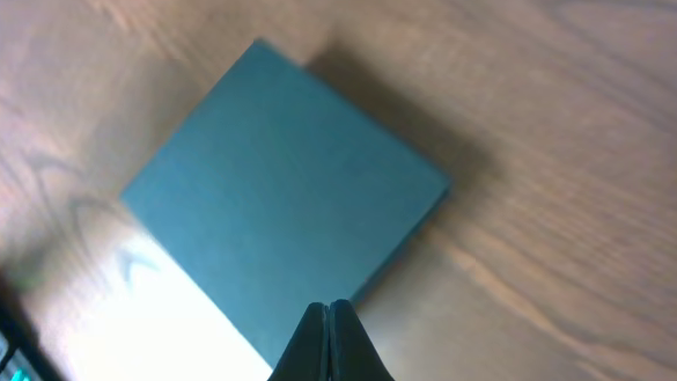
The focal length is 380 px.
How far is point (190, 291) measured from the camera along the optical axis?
0.40 metres

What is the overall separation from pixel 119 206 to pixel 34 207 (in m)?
0.14

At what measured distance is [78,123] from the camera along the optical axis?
47.2 centimetres

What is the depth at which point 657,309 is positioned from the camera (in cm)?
29.6

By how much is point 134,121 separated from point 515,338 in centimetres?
46.7

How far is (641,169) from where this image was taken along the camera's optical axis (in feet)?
1.01

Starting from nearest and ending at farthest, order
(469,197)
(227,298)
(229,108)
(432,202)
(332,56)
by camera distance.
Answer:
(432,202) < (227,298) < (229,108) < (469,197) < (332,56)

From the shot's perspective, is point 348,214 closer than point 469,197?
Yes

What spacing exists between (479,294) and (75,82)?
1.794ft

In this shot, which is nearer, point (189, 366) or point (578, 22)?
point (578, 22)

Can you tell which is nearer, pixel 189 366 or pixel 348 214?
pixel 348 214

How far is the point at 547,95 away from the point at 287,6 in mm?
278

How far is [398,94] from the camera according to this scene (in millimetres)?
367

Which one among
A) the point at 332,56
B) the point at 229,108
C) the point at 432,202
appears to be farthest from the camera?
the point at 332,56

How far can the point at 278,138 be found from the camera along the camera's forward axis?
302 millimetres

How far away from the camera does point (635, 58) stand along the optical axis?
12.56 inches

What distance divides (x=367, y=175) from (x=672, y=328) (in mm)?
260

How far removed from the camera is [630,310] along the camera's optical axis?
30.0 cm

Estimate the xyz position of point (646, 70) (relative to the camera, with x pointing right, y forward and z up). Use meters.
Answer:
(0.253, 0.316, 0.099)

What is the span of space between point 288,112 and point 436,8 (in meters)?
0.19

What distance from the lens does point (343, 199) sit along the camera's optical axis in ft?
0.92

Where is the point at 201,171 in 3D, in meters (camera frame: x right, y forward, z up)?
(-0.117, 0.317, 0.016)

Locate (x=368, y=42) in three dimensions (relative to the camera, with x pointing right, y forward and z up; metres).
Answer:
(0.030, 0.381, 0.150)
